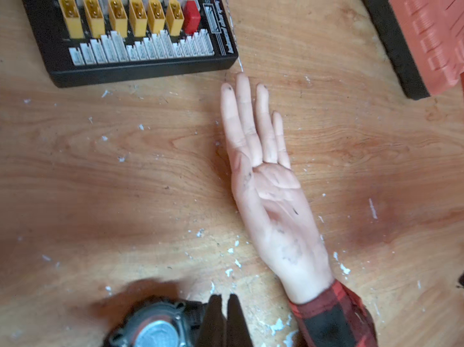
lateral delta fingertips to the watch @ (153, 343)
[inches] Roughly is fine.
2 in to the left

